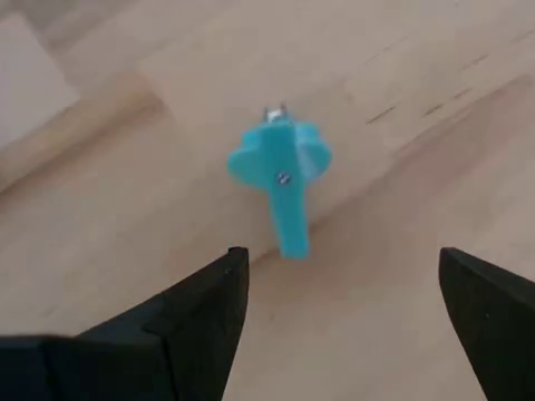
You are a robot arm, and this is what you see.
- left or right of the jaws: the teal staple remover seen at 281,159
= left
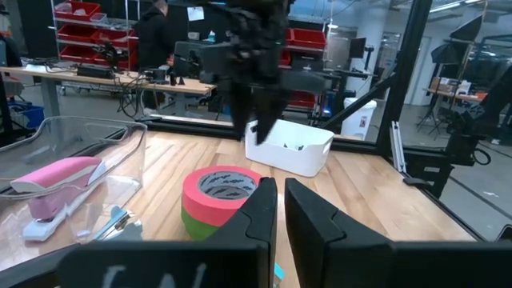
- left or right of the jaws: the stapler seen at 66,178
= left
